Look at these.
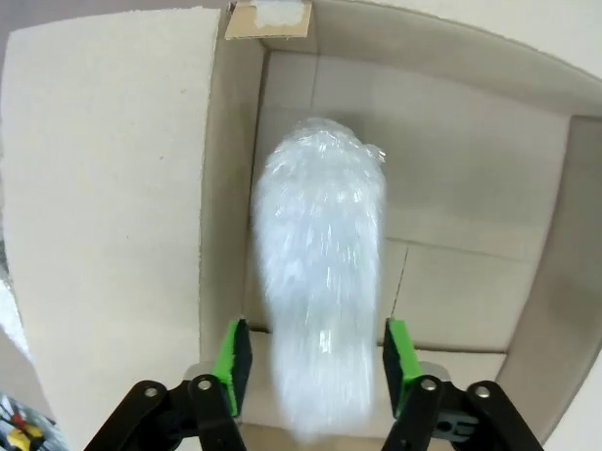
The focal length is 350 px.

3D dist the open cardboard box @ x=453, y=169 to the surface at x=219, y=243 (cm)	17.3
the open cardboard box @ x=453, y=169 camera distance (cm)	24.4
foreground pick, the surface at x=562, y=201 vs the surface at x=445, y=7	surface at x=445, y=7
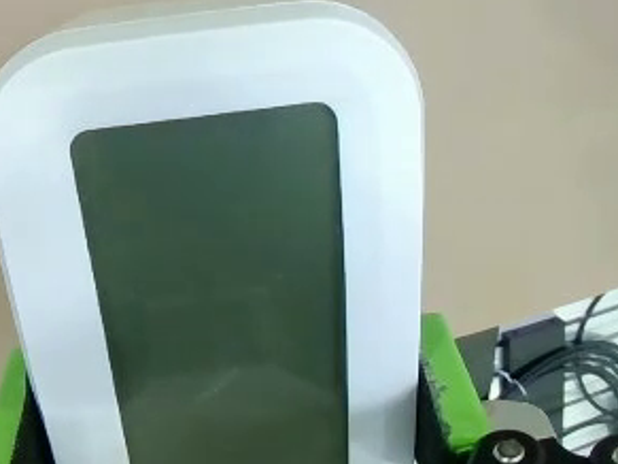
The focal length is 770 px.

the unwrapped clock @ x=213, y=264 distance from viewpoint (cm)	11.3
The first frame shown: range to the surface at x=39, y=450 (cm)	59.4
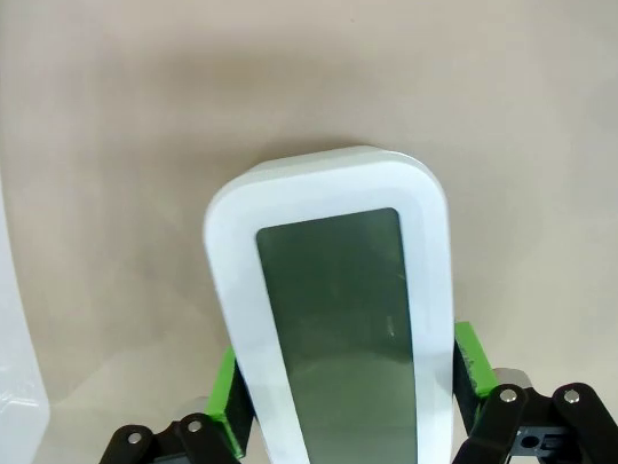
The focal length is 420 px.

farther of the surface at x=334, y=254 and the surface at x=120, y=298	surface at x=120, y=298
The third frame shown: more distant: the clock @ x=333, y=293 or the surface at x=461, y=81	surface at x=461, y=81
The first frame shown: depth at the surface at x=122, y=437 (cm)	7.0
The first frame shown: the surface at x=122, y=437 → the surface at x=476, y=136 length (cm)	26.8
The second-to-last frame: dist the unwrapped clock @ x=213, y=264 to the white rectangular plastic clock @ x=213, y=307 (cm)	0.7
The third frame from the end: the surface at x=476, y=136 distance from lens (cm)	23.5
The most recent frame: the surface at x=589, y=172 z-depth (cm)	15.7
